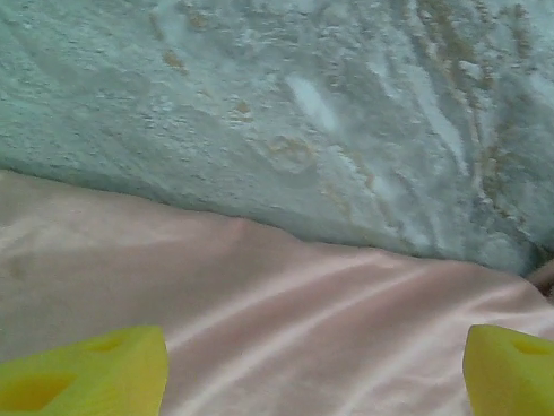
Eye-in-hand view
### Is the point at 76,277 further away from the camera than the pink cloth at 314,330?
no

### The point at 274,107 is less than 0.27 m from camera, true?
yes

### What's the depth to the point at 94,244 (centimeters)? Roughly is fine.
18

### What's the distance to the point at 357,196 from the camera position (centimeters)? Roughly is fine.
22

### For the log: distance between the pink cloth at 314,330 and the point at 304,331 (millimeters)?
5

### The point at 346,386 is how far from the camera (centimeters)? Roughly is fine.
23

